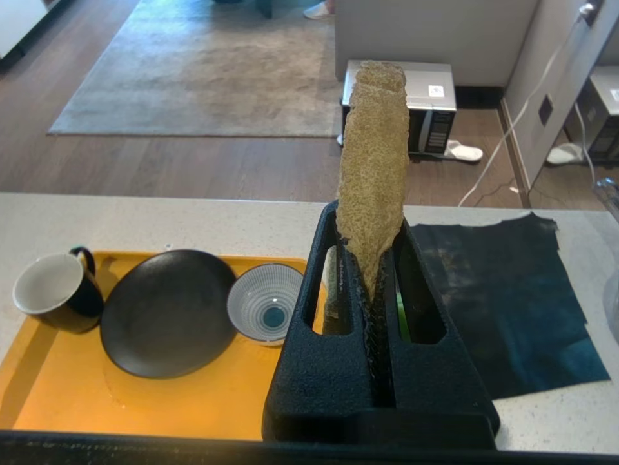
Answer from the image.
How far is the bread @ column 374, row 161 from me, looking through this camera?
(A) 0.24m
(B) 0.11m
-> B
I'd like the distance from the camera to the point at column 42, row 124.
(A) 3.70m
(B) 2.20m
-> B
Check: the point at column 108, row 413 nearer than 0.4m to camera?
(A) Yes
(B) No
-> B
